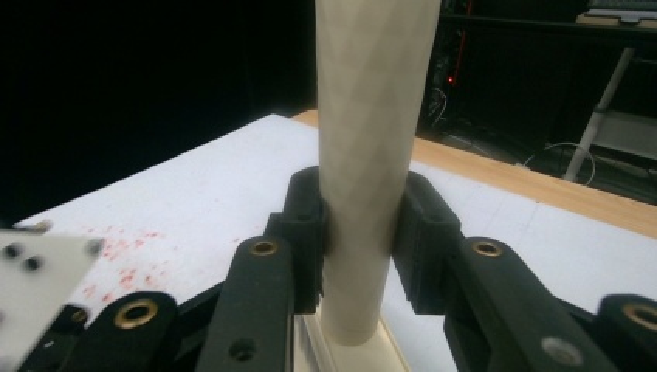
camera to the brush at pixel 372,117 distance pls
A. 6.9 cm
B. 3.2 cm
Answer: A
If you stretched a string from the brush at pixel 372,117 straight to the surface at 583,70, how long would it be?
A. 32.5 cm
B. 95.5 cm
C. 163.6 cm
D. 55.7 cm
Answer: C
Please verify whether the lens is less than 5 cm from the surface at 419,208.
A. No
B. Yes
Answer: A
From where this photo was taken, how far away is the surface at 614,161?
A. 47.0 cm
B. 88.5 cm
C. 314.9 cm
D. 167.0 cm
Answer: D
